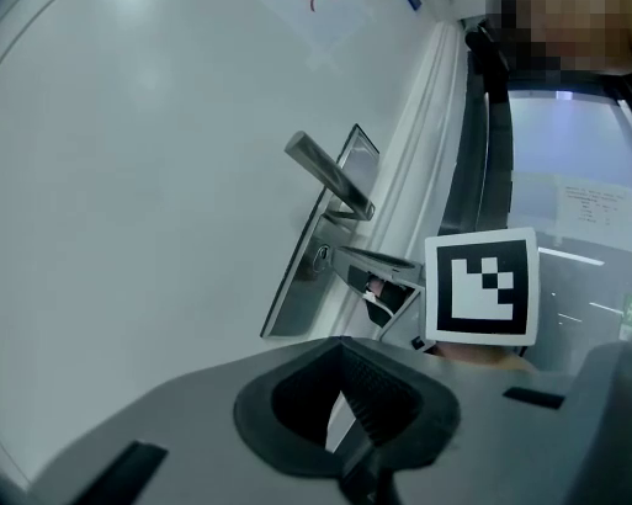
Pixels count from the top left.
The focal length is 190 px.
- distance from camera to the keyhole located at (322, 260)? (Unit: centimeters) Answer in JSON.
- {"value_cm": 25.7}
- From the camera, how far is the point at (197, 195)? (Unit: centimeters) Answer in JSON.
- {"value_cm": 16.0}
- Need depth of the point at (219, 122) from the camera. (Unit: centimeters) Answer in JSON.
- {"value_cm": 15.3}
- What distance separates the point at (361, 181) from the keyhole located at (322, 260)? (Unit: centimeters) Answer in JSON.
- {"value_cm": 14.0}
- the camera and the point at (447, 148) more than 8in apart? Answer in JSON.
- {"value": true}
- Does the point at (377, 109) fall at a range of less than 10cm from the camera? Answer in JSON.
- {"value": false}
